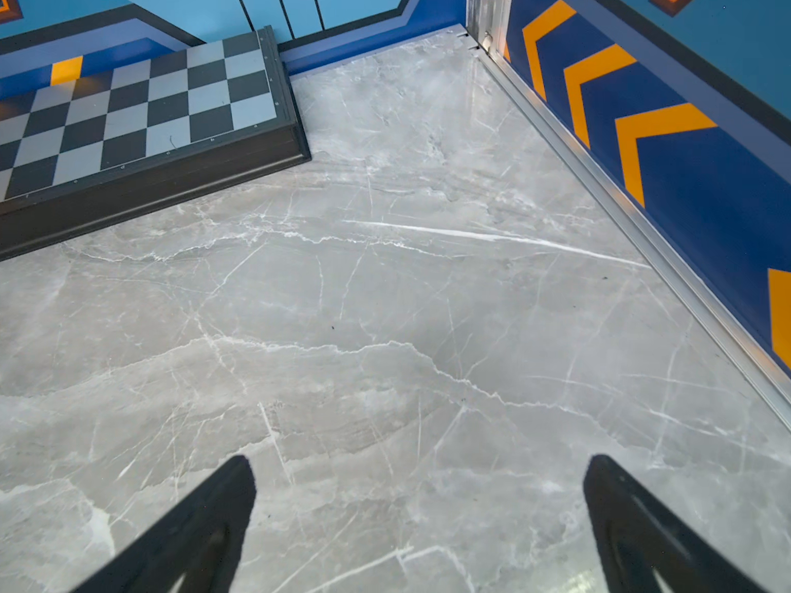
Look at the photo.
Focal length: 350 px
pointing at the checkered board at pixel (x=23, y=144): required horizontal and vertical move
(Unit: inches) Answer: left: 13.5 in, up: 2.0 in
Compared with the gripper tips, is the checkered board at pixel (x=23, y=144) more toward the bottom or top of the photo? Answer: top
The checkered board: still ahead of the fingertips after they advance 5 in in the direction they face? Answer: yes
